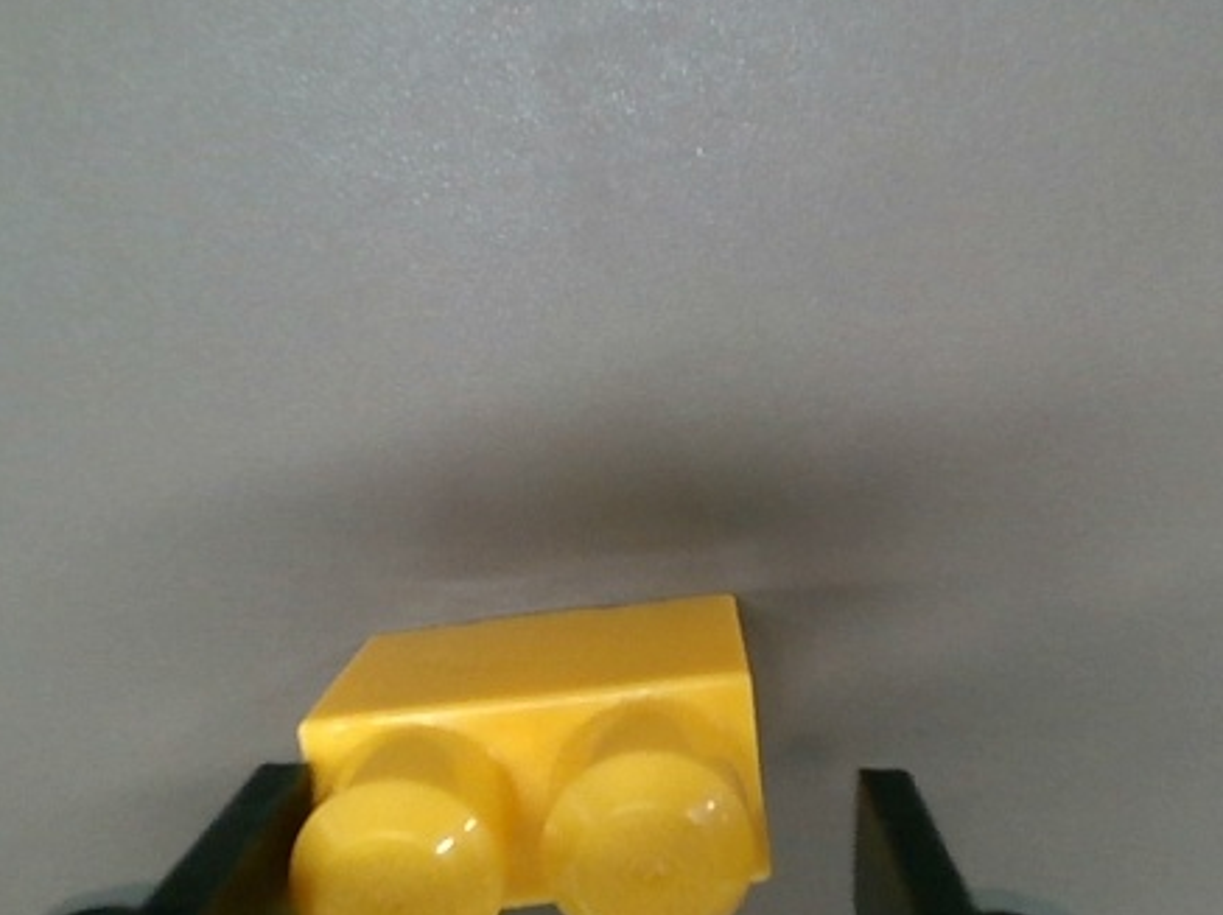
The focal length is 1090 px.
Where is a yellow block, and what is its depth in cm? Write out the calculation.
Location: (563, 759)
Opposite edges: (315, 813), (757, 765)
Size in the image = sqrt((757 - 315)^2 + (813 - 765)^2) = 445 px
Actual size ≈ 5.8 cm
Depth = focal length * actual size / size in the image = 1090 * 5.8 / 445 = 14.2 cm
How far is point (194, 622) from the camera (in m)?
0.180
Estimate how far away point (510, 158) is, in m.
0.172
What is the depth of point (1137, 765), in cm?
18.5
